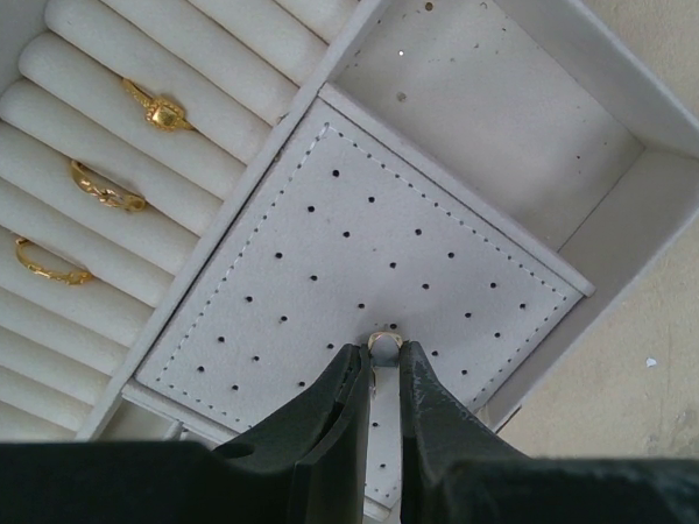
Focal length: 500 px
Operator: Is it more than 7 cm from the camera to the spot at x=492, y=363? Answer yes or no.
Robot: Yes
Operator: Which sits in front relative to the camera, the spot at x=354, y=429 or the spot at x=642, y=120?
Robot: spot at x=354, y=429
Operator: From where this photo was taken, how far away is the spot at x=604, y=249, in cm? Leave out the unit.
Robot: 15.1
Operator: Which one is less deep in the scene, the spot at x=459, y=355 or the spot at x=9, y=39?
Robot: spot at x=9, y=39
